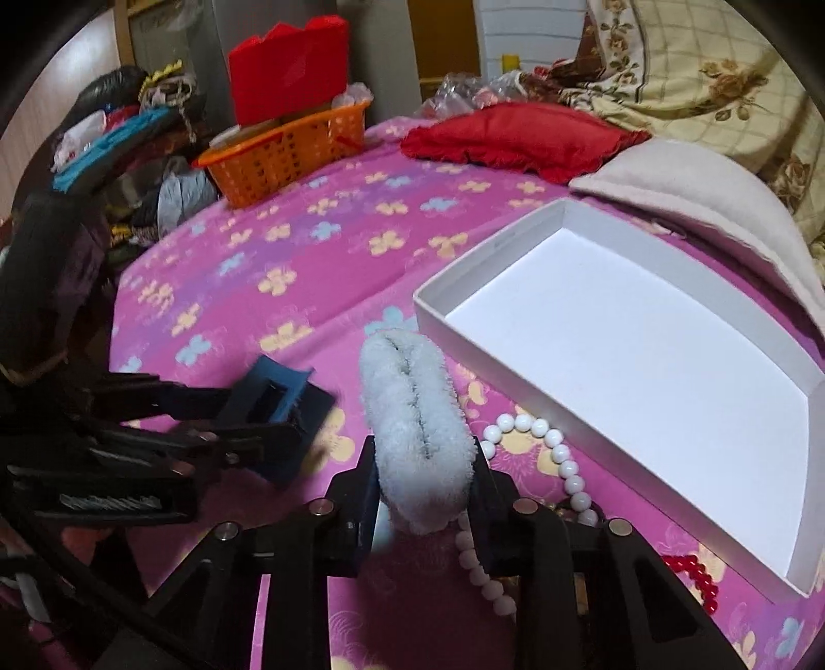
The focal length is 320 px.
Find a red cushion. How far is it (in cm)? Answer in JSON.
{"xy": [516, 134], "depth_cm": 37.2}
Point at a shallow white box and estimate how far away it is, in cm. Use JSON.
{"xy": [619, 371], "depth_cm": 17.1}
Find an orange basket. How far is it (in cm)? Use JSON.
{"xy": [289, 155], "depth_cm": 40.5}
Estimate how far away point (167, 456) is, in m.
0.082
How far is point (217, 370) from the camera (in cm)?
21.5
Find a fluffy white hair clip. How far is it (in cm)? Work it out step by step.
Pixel: (413, 418)
Endpoints: (375, 438), (464, 418)
Apparent size = sqrt((464 - 375)^2 + (438 - 418)^2) = 91 px
Physical size: about 3.0 cm
Depth = focal length * physical size / apparent size = 320 * 3.0 / 91 = 10.5 cm
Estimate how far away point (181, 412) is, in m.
0.145
